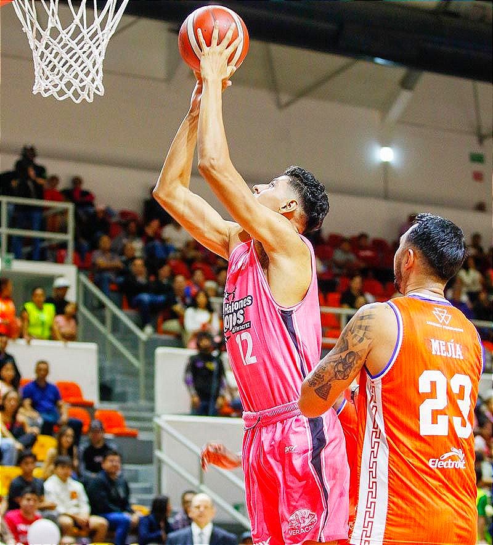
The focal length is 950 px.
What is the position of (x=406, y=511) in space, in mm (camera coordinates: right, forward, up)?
(555, 3289, -829)

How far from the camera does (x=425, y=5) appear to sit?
16188 mm

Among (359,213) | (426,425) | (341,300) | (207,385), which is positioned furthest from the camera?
(359,213)

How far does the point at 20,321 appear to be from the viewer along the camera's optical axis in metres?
12.6

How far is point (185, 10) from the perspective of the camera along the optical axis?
11.1 m

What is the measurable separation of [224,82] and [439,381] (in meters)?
1.50

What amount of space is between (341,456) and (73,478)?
6.92 meters

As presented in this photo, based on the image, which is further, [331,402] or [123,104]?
[123,104]

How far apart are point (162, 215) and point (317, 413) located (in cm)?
1472

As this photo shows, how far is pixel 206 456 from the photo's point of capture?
4.05 m

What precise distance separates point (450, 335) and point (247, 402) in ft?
2.91

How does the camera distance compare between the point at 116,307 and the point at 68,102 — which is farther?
the point at 68,102

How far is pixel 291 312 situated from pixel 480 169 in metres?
19.0

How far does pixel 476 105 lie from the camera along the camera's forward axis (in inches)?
838

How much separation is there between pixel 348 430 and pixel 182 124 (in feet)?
5.16

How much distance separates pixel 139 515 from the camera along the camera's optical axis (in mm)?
10000

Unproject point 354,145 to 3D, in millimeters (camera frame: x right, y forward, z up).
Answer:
(2350, 20594, 2751)

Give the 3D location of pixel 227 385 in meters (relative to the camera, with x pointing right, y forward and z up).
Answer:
(-0.26, 13.05, -1.55)

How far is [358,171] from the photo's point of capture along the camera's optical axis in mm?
20594

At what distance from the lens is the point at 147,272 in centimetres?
1578

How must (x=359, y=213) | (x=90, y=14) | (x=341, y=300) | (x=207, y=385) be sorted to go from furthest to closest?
(x=359, y=213) → (x=341, y=300) → (x=207, y=385) → (x=90, y=14)

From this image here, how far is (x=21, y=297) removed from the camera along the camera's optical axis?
1509 cm

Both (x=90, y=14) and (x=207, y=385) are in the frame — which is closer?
(x=90, y=14)
